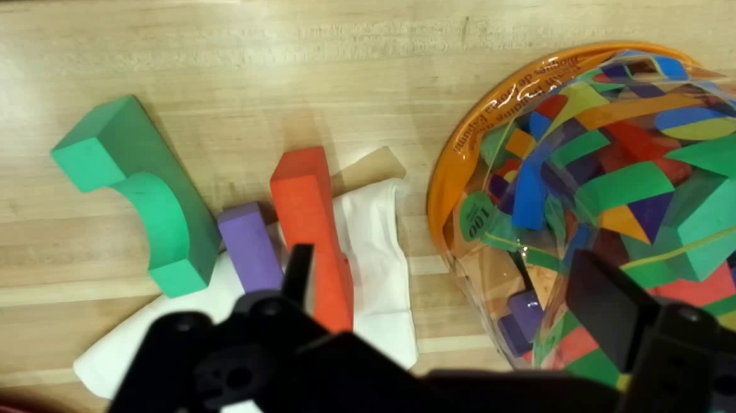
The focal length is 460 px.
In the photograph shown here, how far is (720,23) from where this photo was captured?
0.38 meters

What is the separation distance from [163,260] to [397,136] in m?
0.22

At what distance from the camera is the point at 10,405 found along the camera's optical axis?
559mm

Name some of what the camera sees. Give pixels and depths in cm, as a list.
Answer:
- round green label (476, 216): 37.8 cm

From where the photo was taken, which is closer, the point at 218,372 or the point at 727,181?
the point at 218,372

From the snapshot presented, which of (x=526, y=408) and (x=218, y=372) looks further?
(x=218, y=372)

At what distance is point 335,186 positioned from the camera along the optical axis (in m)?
0.43

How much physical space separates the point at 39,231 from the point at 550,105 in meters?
0.46

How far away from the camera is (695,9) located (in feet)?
1.21

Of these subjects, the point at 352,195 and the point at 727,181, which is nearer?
the point at 727,181

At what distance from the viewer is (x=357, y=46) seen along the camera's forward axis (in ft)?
1.19

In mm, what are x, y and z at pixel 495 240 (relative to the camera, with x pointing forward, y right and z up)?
(353, 96, -26)

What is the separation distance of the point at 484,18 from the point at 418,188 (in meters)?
0.15

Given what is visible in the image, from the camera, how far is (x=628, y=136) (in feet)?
0.84

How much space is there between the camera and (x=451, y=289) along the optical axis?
1.698ft

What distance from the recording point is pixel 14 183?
0.40m

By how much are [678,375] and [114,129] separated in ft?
1.14

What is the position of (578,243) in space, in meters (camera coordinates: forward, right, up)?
(0.261, 0.117, -0.021)
